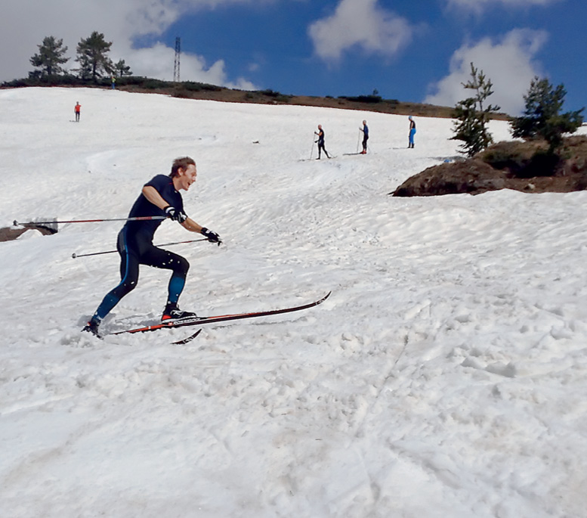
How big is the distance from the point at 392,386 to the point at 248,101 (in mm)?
55190

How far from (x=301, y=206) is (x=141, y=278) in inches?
257

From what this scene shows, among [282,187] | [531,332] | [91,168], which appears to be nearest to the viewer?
[531,332]

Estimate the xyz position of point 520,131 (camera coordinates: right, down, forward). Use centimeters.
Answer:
(817, -459, 1734)

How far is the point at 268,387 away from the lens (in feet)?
13.8

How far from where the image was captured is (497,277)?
275 inches

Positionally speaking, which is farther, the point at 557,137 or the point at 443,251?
the point at 557,137

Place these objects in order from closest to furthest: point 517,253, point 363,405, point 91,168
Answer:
point 363,405 → point 517,253 → point 91,168

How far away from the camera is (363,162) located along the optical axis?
21109 mm

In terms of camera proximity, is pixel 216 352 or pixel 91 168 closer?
pixel 216 352

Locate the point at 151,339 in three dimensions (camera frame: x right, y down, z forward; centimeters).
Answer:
(-159, 91, 541)

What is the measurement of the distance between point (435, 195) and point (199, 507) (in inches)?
465

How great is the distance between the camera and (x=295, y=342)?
5301 millimetres

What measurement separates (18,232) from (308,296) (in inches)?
518

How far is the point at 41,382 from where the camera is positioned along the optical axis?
4301 millimetres

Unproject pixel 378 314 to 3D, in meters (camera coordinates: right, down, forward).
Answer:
(1.06, 0.70, 6.00)

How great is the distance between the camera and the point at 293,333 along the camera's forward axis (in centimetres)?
556

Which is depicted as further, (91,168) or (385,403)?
(91,168)

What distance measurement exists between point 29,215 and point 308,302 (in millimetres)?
15507

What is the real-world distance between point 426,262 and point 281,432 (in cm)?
587

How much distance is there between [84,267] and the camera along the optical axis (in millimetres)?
11258

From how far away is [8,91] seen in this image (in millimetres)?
47562

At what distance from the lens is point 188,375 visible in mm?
4395
